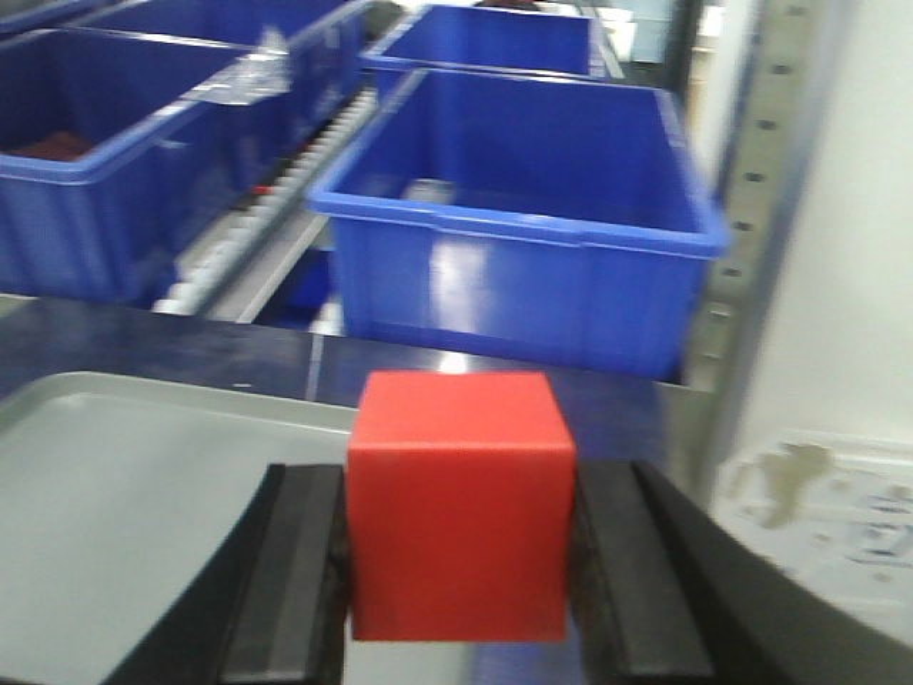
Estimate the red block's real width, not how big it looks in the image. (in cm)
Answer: ~3.4cm
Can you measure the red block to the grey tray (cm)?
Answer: ~43.6cm
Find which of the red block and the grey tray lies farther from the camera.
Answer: the grey tray
